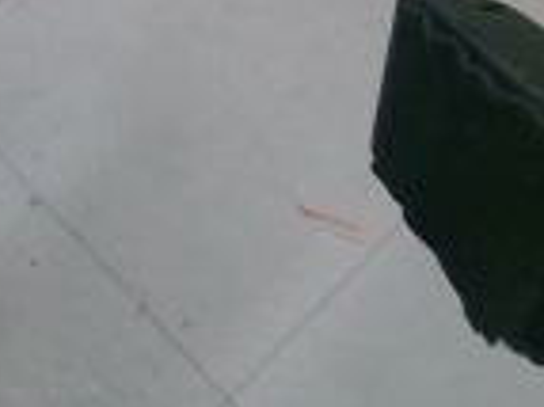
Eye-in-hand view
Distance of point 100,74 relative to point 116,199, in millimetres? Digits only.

29

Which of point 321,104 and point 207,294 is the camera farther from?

point 321,104

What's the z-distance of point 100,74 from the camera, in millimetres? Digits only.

171

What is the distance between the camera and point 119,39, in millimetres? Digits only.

175

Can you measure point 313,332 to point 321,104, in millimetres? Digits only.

50

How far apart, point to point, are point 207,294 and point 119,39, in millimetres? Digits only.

59

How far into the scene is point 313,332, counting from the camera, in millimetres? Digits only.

161

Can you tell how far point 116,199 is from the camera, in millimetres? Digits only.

159

